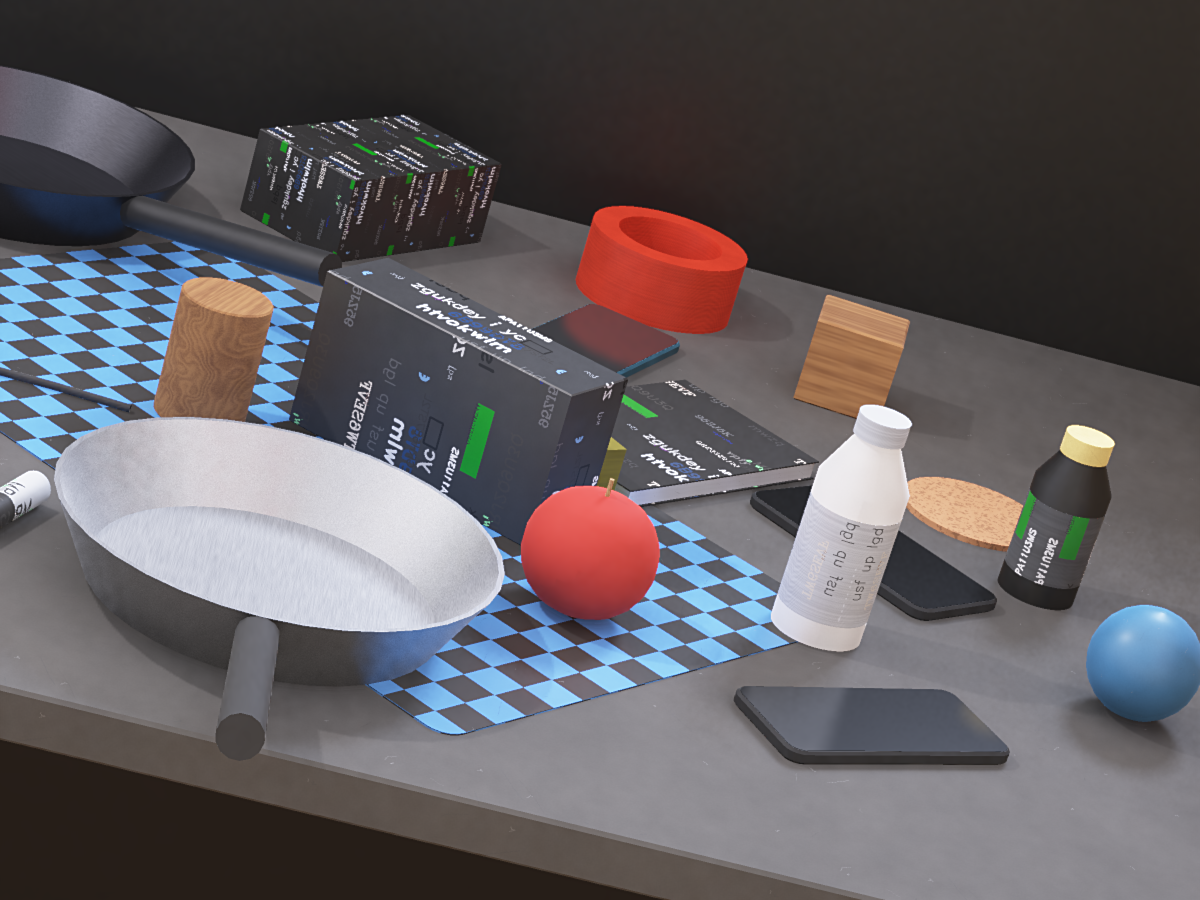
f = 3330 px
Could you check which is nearer to the camera, the spot at pixel x=709, y=672 or the block at x=851, y=357?
The spot at pixel x=709, y=672

Could you check which is nearer to the camera, the bottle at x=1059, y=522 or the spot at pixel x=1139, y=376?
The bottle at x=1059, y=522

Could you check which is nearer to the camera, the spot at pixel x=307, y=714 or the book at x=696, y=447?
The spot at pixel x=307, y=714

Could you check which is nearer to the camera, the spot at pixel x=986, y=546 or the spot at pixel x=1002, y=323?
The spot at pixel x=986, y=546

Could you check which is nearer to the camera, the spot at pixel x=409, y=254 or the spot at pixel x=137, y=435?
The spot at pixel x=137, y=435

